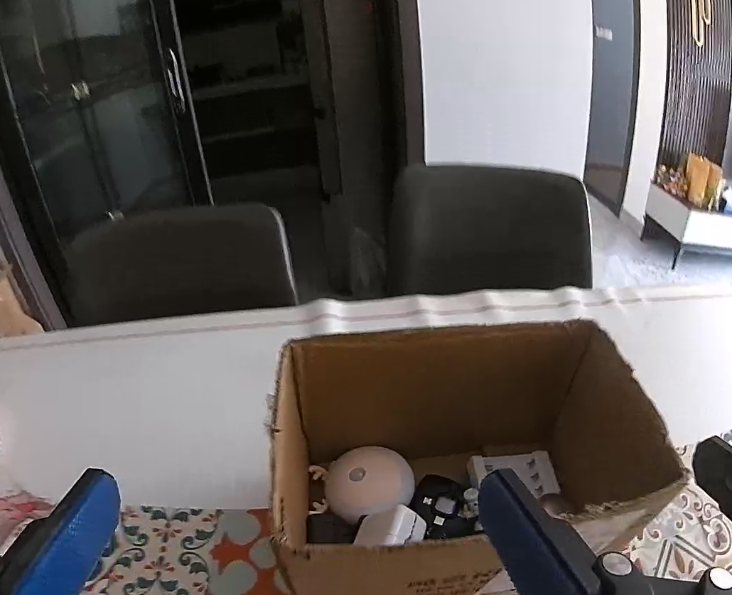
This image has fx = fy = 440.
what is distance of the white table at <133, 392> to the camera 45.5 centimetres.
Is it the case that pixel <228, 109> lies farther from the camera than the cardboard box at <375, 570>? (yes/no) Yes.
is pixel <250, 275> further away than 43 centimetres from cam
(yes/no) Yes.
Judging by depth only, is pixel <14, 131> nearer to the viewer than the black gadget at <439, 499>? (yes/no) No.
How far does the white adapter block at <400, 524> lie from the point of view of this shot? 26.0 centimetres.
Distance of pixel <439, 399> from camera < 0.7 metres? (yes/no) Yes.
